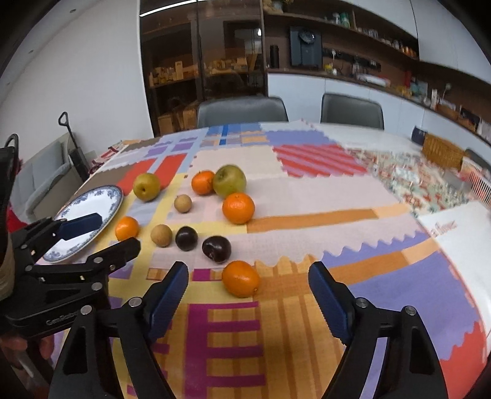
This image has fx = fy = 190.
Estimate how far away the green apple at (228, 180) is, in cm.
27.1
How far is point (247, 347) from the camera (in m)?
0.125
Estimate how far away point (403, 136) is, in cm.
67.5
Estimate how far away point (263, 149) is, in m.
0.441
